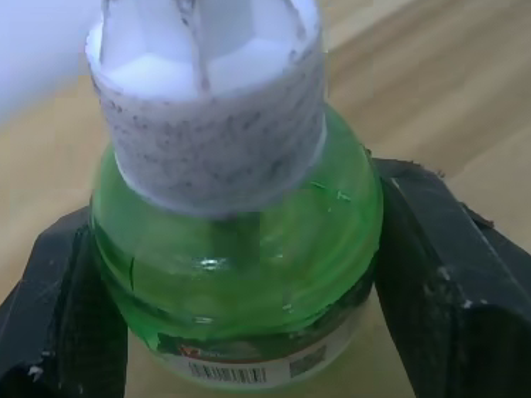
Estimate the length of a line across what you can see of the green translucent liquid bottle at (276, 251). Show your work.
True span: about 3.7 cm
Edges: (109, 284), (379, 231)
Span in pixels = sqrt((379 - 109)^2 + (284 - 231)^2) = 275 px
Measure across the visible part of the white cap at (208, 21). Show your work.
True span: about 2.3 cm
Edges: (100, 21), (318, 21)
Span in pixels = 318 - 100 = 218 px
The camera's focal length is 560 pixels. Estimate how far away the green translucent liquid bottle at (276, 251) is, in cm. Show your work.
Distance from the camera = focal length * true span / span in pixels = 560 * 3.7 / 275 = 7.5 cm
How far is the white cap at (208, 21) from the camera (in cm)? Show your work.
Distance from the camera = focal length * true span / span in pixels = 560 * 2.3 / 218 = 5.9 cm
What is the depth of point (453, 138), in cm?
13.4
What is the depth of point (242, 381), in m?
0.078
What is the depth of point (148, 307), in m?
0.073
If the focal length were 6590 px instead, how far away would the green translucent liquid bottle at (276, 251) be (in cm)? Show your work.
Distance from the camera = focal length * true span / span in pixels = 6590 * 3.7 / 275 = 88.7 cm
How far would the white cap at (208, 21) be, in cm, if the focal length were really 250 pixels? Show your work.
Distance from the camera = focal length * true span / span in pixels = 250 * 2.3 / 218 = 2.6 cm
